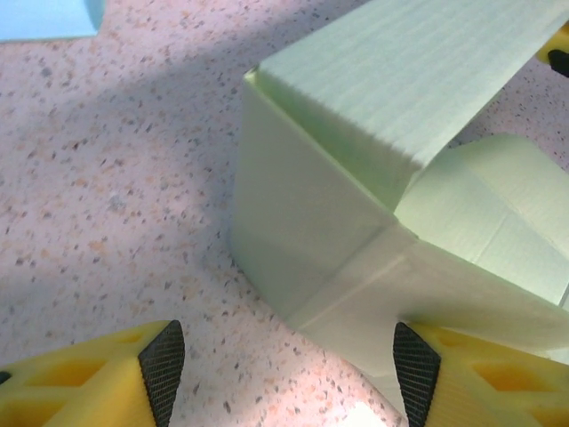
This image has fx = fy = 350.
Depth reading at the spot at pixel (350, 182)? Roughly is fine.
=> About 7 centimetres.
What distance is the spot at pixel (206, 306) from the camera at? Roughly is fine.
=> It's 14 centimetres away.
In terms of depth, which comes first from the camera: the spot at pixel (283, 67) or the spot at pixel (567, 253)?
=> The spot at pixel (283, 67) sits closer.
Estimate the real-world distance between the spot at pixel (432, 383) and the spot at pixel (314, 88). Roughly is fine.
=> Somewhere around 7 centimetres.
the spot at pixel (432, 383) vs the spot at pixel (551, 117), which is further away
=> The spot at pixel (551, 117) is more distant.
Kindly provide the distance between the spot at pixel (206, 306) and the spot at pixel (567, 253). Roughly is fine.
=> Around 22 centimetres, point to point.
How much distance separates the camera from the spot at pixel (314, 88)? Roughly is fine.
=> Around 6 centimetres.
